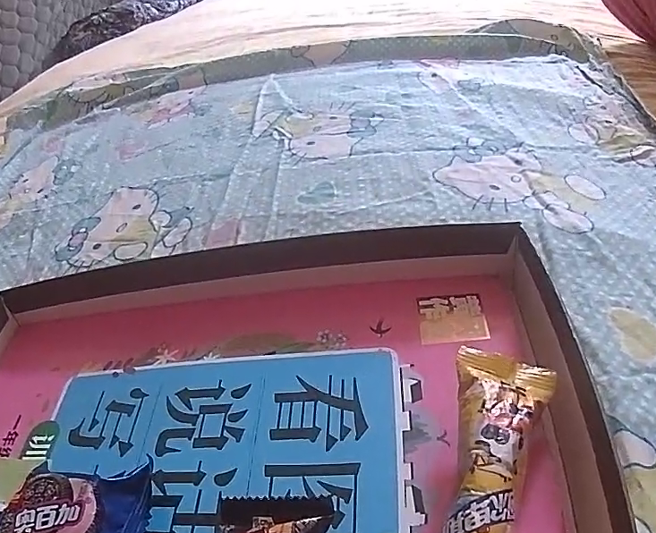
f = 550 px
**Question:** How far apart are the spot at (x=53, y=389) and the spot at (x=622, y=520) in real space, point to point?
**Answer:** 267 millimeters

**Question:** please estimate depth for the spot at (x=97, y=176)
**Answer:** 469 millimeters

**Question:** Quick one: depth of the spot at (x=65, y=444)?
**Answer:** 227 millimeters

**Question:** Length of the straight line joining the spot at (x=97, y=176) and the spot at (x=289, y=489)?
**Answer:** 377 millimeters

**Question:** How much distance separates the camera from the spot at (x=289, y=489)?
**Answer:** 194 millimeters

